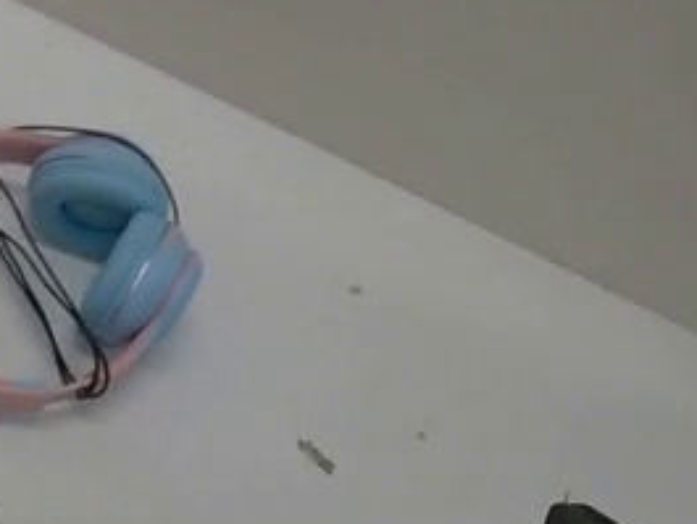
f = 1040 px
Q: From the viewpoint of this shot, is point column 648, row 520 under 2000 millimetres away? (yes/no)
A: yes
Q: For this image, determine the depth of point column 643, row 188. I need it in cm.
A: 93.7 centimetres
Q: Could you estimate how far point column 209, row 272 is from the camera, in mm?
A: 726 millimetres
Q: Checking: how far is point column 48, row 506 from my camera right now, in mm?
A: 546 millimetres
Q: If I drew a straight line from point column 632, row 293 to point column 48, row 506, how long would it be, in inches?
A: 26.5 inches
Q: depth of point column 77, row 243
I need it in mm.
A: 654 millimetres
